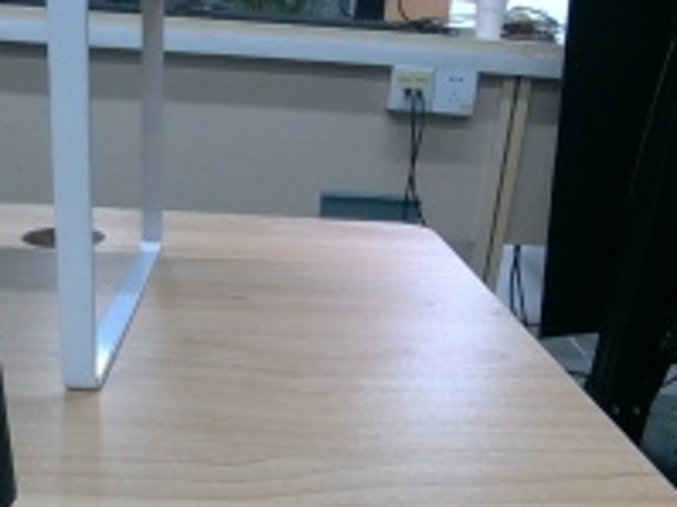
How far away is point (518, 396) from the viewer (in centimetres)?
34.8

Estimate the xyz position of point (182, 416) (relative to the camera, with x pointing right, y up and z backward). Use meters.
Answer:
(-0.064, -0.067, -0.295)

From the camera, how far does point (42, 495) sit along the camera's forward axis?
232 millimetres

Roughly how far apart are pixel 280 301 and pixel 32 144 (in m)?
1.238

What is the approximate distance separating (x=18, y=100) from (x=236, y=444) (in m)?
1.408

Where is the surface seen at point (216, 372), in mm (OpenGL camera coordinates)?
(-58, -56, -341)

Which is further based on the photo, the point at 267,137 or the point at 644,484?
the point at 267,137

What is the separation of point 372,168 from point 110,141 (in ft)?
1.798

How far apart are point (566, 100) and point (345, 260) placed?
0.920 metres

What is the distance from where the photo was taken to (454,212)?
1630mm

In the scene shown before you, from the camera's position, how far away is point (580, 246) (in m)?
1.383

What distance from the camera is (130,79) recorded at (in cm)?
149.6

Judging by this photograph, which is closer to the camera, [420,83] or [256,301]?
[256,301]

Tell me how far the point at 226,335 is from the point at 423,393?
0.368 feet

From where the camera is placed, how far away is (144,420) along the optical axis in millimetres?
290

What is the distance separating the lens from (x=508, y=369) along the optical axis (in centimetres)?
37.8

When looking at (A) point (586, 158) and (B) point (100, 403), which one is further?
(A) point (586, 158)

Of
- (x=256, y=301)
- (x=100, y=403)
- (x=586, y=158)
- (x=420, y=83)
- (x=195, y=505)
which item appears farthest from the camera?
(x=420, y=83)

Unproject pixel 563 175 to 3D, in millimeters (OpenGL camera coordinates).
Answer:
(401, 138, -1369)

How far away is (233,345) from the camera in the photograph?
0.379 m

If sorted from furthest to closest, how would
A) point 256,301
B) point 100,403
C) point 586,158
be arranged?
point 586,158 → point 256,301 → point 100,403

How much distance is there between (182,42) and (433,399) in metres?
1.288

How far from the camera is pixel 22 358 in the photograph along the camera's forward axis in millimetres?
335
